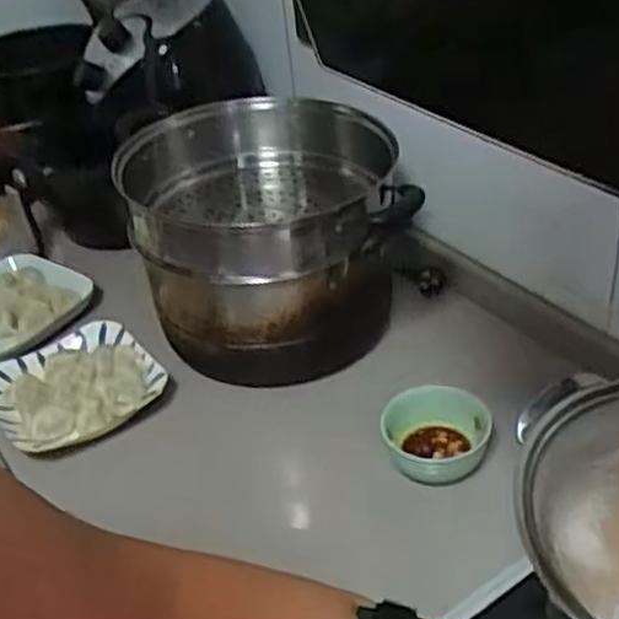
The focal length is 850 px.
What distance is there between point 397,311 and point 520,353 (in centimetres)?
16.5

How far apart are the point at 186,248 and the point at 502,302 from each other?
1.296ft

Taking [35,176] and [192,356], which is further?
[35,176]

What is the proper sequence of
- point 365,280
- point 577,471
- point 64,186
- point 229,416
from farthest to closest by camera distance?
point 64,186 > point 229,416 > point 365,280 > point 577,471

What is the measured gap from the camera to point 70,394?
955 mm

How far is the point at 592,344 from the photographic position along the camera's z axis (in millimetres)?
953

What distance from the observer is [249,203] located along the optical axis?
1026mm

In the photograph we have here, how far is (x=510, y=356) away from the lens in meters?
1.038

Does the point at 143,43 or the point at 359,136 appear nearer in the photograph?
the point at 359,136

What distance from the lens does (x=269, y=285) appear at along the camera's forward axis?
87.8 centimetres

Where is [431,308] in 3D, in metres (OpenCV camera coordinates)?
(0.155, -0.001, 1.078)

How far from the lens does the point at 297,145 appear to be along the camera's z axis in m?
1.064

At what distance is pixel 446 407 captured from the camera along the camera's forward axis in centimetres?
86.1

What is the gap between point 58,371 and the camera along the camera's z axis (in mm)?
1009

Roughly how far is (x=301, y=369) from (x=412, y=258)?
219 millimetres

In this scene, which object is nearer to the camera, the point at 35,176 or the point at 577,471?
the point at 577,471

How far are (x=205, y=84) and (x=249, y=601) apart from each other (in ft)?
2.963

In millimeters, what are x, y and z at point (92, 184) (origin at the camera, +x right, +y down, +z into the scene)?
(-307, -176, 1215)

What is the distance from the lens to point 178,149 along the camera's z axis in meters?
1.013

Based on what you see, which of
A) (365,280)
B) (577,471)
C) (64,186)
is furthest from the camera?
(64,186)

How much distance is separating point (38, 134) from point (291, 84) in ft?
1.235

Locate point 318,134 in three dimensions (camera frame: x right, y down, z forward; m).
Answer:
(0.011, -0.215, 1.053)

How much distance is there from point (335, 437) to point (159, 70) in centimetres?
57.3
